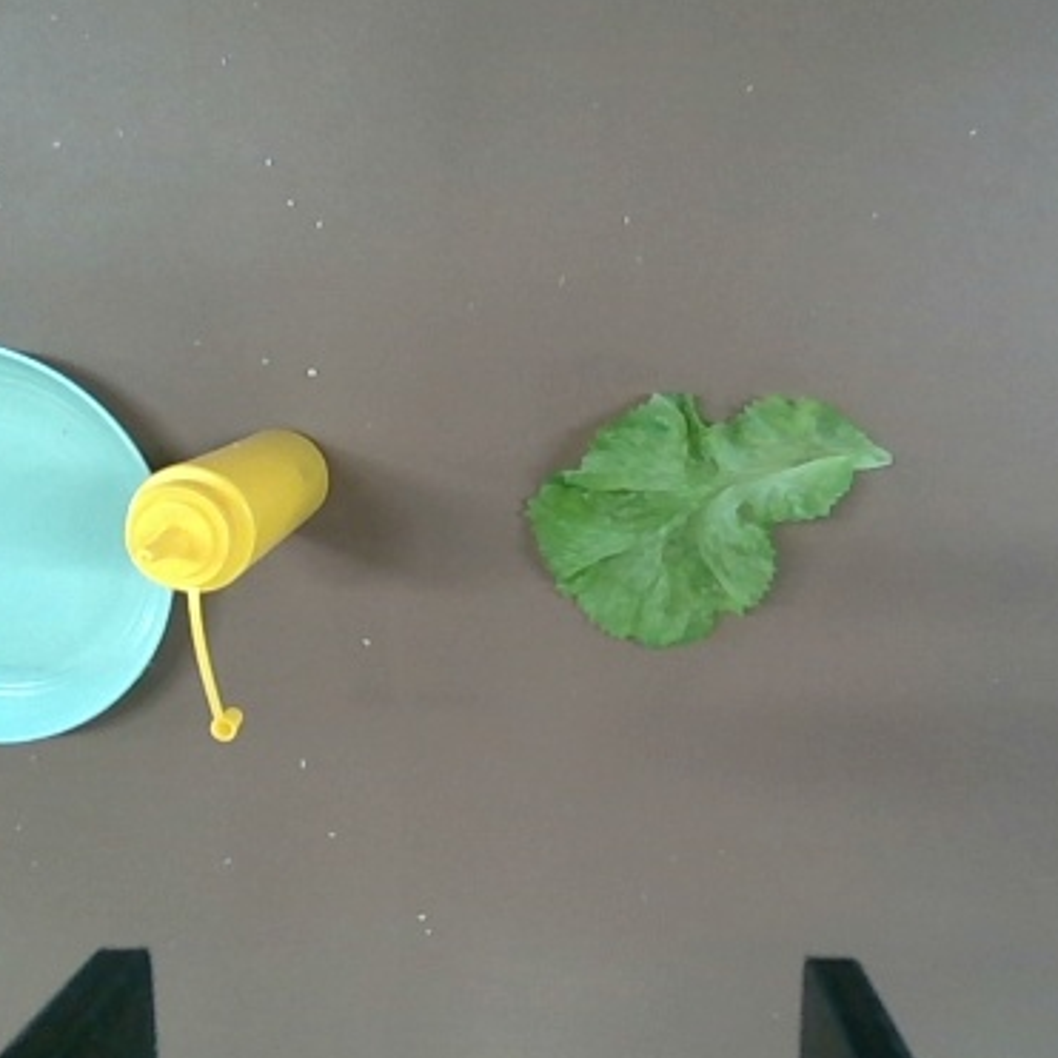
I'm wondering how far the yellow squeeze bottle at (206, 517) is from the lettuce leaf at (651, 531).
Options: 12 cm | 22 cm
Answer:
22 cm
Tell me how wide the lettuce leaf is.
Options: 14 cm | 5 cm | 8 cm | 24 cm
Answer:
14 cm
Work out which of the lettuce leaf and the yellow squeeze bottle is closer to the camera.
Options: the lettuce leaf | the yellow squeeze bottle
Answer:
the yellow squeeze bottle
